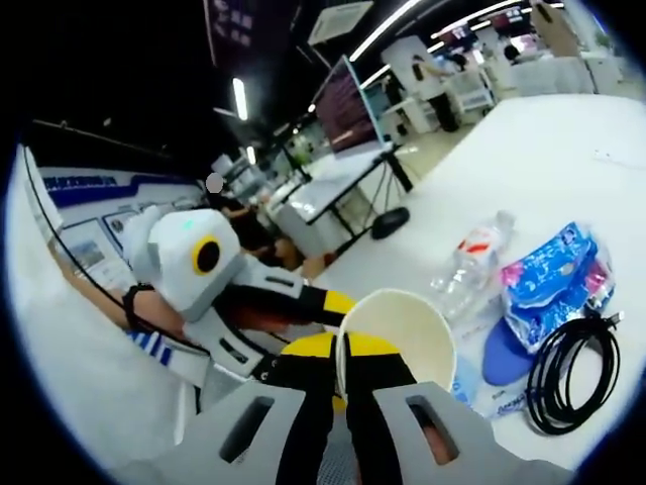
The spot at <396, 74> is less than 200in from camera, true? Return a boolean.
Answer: True
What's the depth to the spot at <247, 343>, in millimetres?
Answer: 128mm.
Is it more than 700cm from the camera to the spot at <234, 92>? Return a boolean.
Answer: False
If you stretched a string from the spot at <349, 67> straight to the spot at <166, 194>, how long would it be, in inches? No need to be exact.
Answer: 167in.
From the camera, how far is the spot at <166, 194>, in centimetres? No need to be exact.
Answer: 308cm.
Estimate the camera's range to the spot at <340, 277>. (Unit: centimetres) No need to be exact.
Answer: 44cm.
